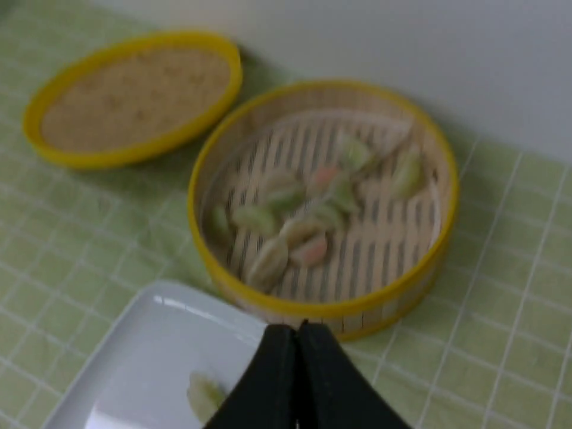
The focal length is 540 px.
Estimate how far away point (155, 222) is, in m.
0.62
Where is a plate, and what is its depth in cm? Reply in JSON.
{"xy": [208, 42], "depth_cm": 70.4}
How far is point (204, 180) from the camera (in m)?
0.57
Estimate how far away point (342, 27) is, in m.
0.59
